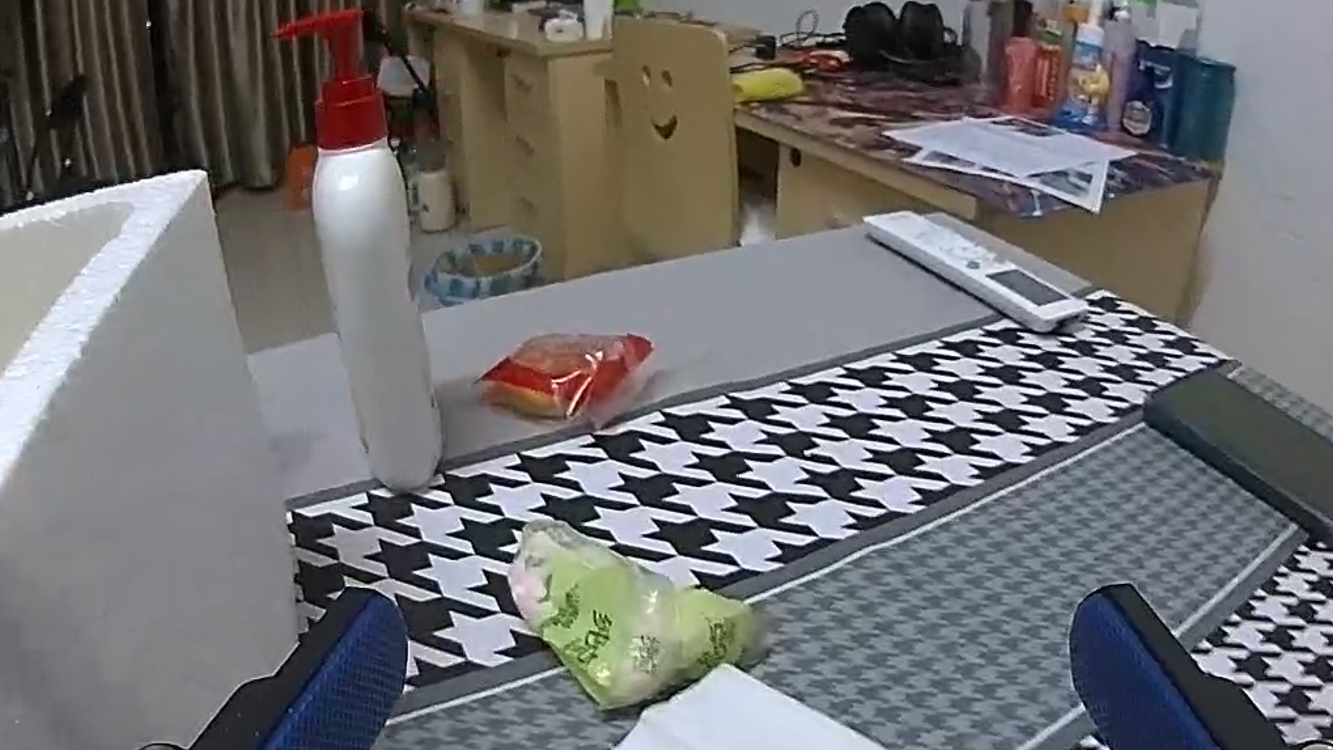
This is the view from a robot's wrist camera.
If the red packet at (568, 368) slides left in the image, does the sideways gap between it and the white remote get smaller?
=> No.
Using pixel coordinates with the origin at the top-left corner, does the white remote have a larger x value than the dark slab-shaped phone?
=> No.
If the image were rotated 180 degrees in its own plane, which side of the dark slab-shaped phone would the red packet at (568, 368) be on, right or left?
=> Right.
In pixel coordinates, is x of the crinkled green packet at (632, 619) minus x of the tall smooth white pump bottle at (369, 296) negative or positive?
=> Positive.
Would the tall smooth white pump bottle at (369, 296) have a smaller row number than the dark slab-shaped phone in an image array where row 0 is the top?
=> Yes.
If someone meant to list the tall smooth white pump bottle at (369, 296) and the crinkled green packet at (632, 619) from right to left but mistakenly went left to right, which would they name first, the tall smooth white pump bottle at (369, 296) or the crinkled green packet at (632, 619)?
=> The tall smooth white pump bottle.
